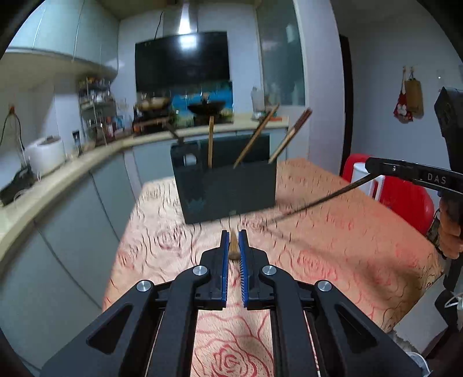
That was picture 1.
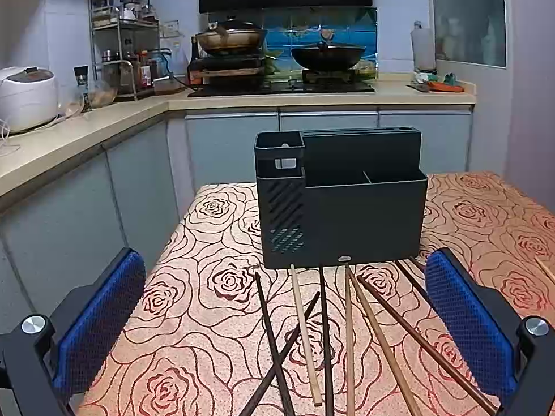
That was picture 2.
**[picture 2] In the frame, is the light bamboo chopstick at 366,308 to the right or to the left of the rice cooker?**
right

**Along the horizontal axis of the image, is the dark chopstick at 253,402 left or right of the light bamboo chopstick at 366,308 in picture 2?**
left

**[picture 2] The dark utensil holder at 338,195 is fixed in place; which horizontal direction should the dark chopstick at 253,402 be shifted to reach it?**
right

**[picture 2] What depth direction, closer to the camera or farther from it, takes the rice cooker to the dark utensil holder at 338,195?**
closer

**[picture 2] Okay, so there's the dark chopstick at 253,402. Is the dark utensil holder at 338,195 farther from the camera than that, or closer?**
farther

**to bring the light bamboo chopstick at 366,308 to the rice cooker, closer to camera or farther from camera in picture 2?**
farther

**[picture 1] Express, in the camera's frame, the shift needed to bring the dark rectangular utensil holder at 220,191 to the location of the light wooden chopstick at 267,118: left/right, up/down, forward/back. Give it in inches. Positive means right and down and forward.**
(+3.7, -5.8, -0.9)

